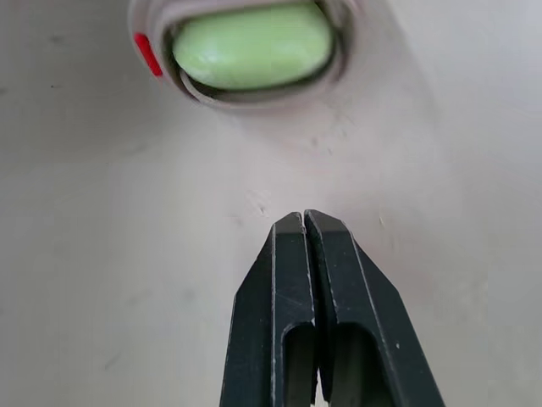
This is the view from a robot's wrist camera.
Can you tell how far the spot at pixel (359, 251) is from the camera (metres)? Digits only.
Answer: 0.070
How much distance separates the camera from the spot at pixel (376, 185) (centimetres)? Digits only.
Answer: 14.0
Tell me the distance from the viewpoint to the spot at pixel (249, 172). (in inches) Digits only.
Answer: 5.6
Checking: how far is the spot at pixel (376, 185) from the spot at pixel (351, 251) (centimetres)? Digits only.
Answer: 7.8
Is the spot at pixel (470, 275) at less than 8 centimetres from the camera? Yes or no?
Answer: no
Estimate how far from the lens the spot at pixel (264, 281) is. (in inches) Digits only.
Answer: 2.6
